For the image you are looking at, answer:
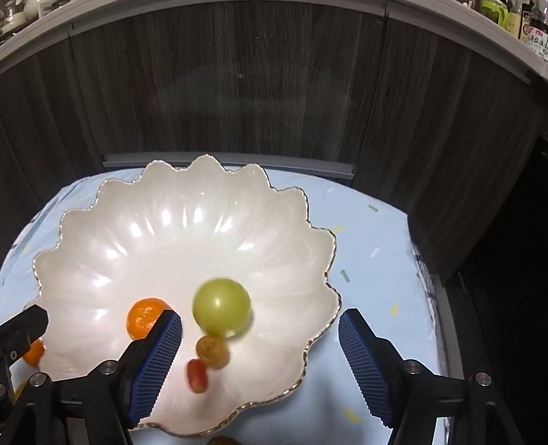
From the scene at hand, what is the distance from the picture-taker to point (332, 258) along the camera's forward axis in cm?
21.2

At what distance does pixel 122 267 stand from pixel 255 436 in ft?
0.72

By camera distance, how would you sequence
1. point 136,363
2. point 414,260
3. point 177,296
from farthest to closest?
point 414,260
point 177,296
point 136,363

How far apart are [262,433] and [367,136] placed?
0.50 m

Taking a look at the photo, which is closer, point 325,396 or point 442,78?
point 325,396

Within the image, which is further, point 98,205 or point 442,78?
point 442,78

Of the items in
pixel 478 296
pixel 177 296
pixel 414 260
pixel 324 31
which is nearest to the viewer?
pixel 177 296

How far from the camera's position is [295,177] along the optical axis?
397mm

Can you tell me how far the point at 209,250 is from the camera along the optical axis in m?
0.29

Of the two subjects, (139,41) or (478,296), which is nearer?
(139,41)

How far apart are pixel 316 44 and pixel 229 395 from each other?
1.579ft

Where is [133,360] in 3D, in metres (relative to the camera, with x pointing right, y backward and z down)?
(-0.046, -0.071, 0.045)

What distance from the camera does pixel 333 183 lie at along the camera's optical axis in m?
0.39

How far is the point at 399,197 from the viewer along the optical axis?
573 mm

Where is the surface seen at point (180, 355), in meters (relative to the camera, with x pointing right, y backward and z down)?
(-0.080, -0.201, 0.114)

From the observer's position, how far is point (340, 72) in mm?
401

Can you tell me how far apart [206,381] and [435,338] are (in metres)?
0.22

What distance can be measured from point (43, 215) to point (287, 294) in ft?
1.26

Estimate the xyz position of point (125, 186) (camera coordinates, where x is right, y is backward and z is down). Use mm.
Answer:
(-174, -280, -45)

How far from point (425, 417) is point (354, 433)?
0.17 m

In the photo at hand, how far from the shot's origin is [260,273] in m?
0.27

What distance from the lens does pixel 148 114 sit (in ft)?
1.55

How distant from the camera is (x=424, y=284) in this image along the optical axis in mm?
263
